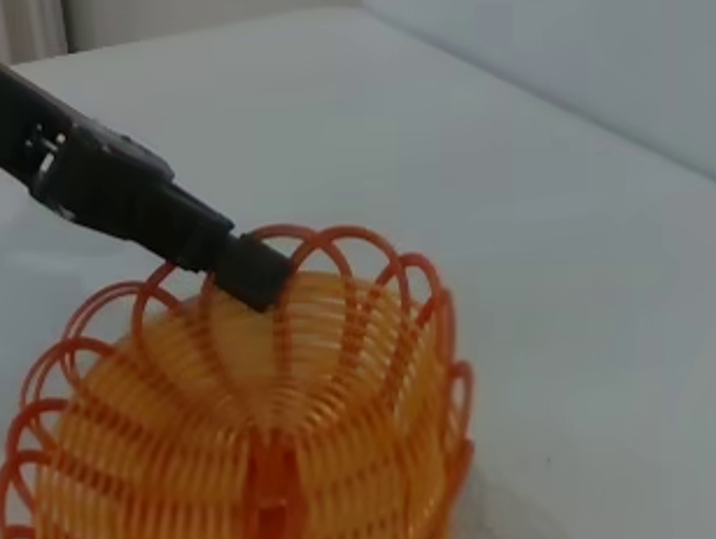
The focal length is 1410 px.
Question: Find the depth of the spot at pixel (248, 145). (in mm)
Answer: Close to 682mm.

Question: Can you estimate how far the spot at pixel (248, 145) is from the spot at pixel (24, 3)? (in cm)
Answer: Estimated: 119.9cm.

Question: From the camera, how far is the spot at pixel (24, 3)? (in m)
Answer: It's 1.789m away.

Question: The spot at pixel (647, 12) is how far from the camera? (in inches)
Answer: Depth: 25.4in.

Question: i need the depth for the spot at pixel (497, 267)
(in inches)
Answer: About 22.1in from the camera.

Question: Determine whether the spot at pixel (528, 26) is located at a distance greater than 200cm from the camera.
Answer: no

